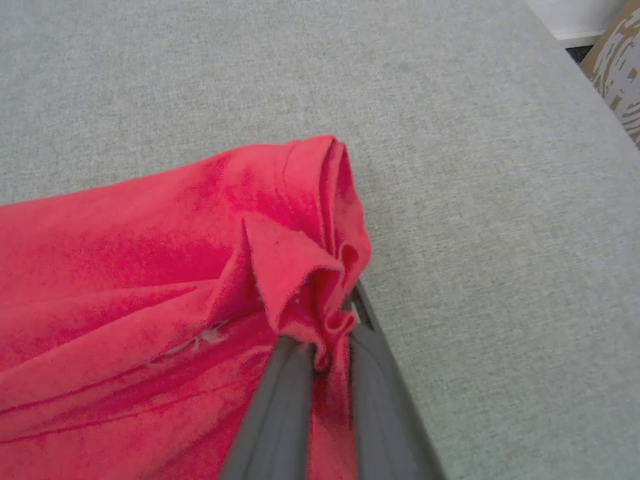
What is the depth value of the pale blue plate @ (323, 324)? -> I don't see any pale blue plate in this image.
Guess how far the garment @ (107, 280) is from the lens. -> about 13.3cm
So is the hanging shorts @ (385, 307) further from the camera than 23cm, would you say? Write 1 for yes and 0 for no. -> This photo doesn't show any hanging shorts.
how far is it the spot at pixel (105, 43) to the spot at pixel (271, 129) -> about 11.8cm
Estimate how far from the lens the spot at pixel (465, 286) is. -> about 14.2cm
